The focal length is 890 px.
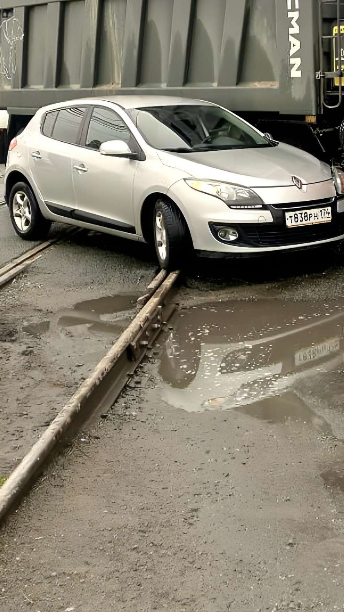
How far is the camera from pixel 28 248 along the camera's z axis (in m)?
9.55

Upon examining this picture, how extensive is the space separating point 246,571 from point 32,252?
6.40m

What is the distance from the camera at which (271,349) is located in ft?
18.5

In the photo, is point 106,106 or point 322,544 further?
point 106,106

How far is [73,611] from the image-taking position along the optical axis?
2994 millimetres

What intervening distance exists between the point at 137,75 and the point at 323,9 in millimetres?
2812

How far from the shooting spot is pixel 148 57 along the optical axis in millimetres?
10004

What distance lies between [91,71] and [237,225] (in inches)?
177

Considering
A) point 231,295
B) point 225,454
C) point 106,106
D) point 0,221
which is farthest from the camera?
point 0,221

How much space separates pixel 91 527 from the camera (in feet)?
11.6

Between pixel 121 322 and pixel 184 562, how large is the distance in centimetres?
333

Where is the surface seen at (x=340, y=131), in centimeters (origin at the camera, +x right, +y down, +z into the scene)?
(160, -165, 830)

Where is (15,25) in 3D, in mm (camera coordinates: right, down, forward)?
(-2105, -3768, 11733)

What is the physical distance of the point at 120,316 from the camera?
661cm

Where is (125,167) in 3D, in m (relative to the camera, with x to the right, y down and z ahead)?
(-0.42, -1.25, 7.96)

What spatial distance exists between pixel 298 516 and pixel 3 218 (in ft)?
29.7

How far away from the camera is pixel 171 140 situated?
795cm

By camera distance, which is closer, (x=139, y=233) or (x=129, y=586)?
(x=129, y=586)

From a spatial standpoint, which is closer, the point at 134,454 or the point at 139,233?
the point at 134,454

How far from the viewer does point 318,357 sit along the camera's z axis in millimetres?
5447

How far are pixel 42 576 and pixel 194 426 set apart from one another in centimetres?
145

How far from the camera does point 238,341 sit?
5852 millimetres

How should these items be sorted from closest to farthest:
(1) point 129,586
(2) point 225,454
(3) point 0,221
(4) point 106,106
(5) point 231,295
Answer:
(1) point 129,586, (2) point 225,454, (5) point 231,295, (4) point 106,106, (3) point 0,221
